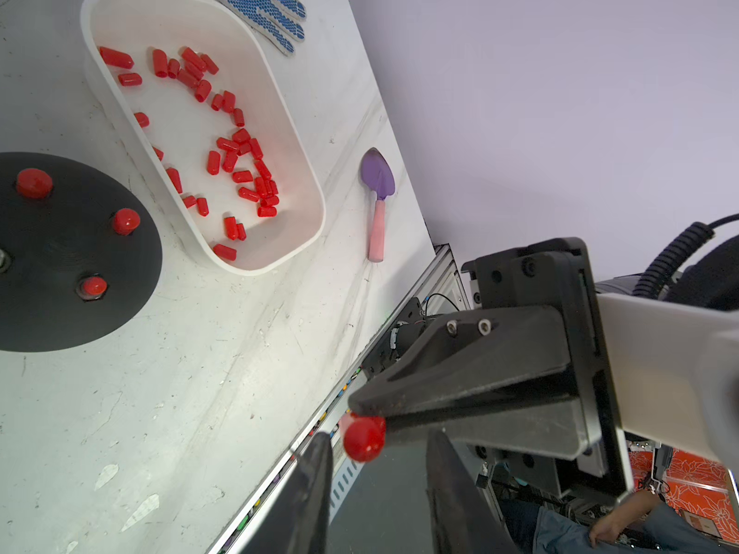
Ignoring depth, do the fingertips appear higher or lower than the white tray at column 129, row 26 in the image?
The fingertips are lower in the image.
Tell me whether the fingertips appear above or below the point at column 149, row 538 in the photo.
In the photo, the fingertips are above the point at column 149, row 538.
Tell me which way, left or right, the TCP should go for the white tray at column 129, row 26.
Left.
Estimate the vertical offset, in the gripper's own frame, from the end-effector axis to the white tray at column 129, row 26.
Go 14.8 cm up.
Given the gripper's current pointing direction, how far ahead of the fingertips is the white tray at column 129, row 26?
I'd say 28.5 cm.
